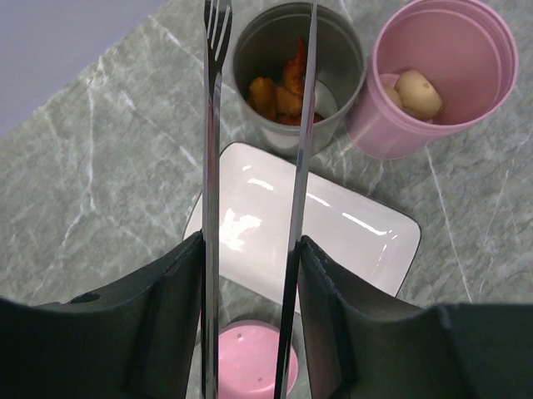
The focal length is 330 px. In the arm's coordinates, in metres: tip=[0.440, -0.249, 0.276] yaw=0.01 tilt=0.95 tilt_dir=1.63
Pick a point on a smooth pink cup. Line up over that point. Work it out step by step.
Smooth pink cup: at (458, 41)
Going straight down, the gripper lands at: (276, 230)
Error right in the picture ≈ 0.161 m
Error up in the picture ≈ 0.165 m
Picture right, in the arm's axes = (cos(yaw), sin(yaw)) = (cos(0.01), sin(0.01)) = (1.000, 0.010)
Picture up, in the arm's axes = (-sin(yaw), cos(yaw)) = (-0.010, 1.000)
Move = error right × picture right + error up × picture up = 0.161 × (1.000, 0.010) + 0.165 × (-0.010, 1.000) = (0.159, 0.167) m
Target = tip + move = (0.440, -0.249) + (0.159, 0.167) = (0.599, -0.082) m
Distance to move = √(0.159² + 0.167²) = 0.231 m
Lined up before moving (within 0.02 m)? 0.231 ≥ 0.02, so no
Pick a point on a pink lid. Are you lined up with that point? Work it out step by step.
Pink lid: at (248, 342)
Going straight down, the gripper lands at: (276, 230)
Error right in the picture ≈ -0.033 m
Error up in the picture ≈ -0.138 m
Picture right, in the arm's axes = (cos(yaw), sin(yaw)) = (cos(0.01), sin(0.01)) = (1.000, 0.010)
Picture up, in the arm's axes = (-sin(yaw), cos(yaw)) = (-0.010, 1.000)
Move = error right × picture right + error up × picture up = -0.033 × (1.000, 0.010) + (-0.138) × (-0.010, 1.000) = (-0.032, -0.138) m
Target = tip + move = (0.440, -0.249) + (-0.032, -0.138) = (0.408, -0.387) m
Distance to move = √((-0.032)² + (-0.138)²) = 0.142 m
Lined up (within 0.02 m)? 0.142 ≥ 0.02, so no
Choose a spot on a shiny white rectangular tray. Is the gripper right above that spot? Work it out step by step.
Shiny white rectangular tray: at (367, 237)
Going straight down, the gripper lands at: (276, 230)
Error right in the picture ≈ 0.108 m
Error up in the picture ≈ -0.007 m
Picture right, in the arm's axes = (cos(yaw), sin(yaw)) = (cos(0.01), sin(0.01)) = (1.000, 0.010)
Picture up, in the arm's axes = (-sin(yaw), cos(yaw)) = (-0.010, 1.000)
Move = error right × picture right + error up × picture up = 0.108 × (1.000, 0.010) + (-0.007) × (-0.010, 1.000) = (0.108, -0.006) m
Target = tip + move = (0.440, -0.249) + (0.108, -0.006) = (0.548, -0.255) m
Distance to move = √(0.108² + (-0.006)²) = 0.108 m
Lined up (within 0.02 m)? 0.108 ≥ 0.02, so no
